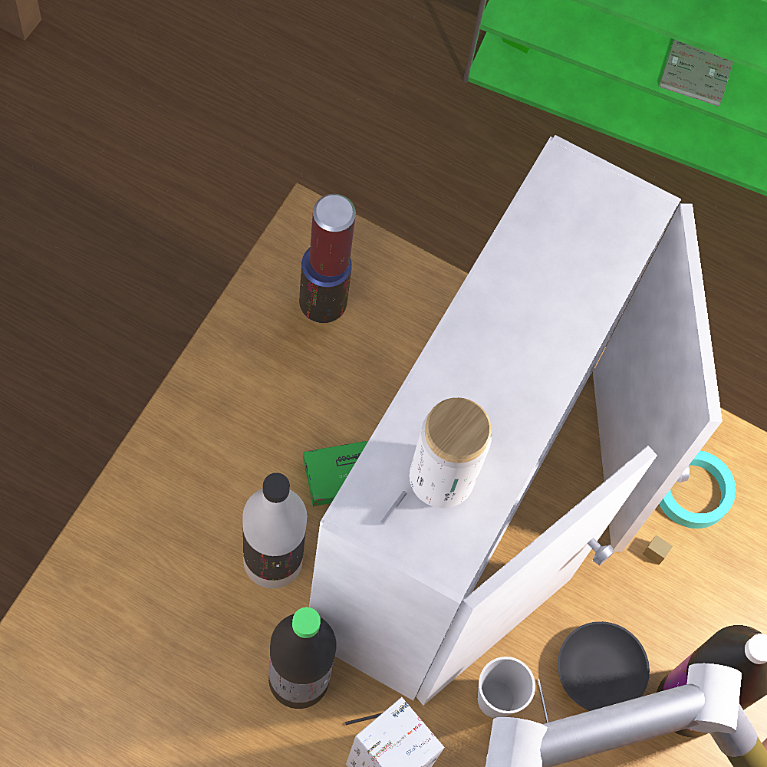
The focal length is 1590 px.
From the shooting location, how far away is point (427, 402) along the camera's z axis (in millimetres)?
1622

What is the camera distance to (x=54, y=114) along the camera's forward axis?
3.09 metres

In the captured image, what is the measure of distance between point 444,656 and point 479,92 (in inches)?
66.65

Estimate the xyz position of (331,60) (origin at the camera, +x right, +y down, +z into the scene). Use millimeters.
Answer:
(-104, -649, 3186)

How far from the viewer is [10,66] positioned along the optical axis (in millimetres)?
3124

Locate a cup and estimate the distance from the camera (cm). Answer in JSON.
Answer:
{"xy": [505, 687], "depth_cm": 200.3}

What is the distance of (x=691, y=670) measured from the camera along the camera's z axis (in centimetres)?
169.0

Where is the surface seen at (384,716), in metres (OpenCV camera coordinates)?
(0.001, 0.373, 1.778)

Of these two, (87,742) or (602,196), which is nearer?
(602,196)

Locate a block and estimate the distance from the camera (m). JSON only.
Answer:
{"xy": [657, 550], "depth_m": 2.058}

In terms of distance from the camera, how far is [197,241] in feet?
9.87

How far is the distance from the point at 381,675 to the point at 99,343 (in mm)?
1169

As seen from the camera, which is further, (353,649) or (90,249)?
(90,249)

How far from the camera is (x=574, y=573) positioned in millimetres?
2029

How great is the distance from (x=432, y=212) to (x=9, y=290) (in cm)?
81.3

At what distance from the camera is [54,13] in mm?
3178

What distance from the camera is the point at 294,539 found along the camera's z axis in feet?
6.12

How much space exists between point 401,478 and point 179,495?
56.0cm

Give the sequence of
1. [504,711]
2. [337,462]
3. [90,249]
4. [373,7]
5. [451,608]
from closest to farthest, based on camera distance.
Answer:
[451,608], [504,711], [337,462], [90,249], [373,7]
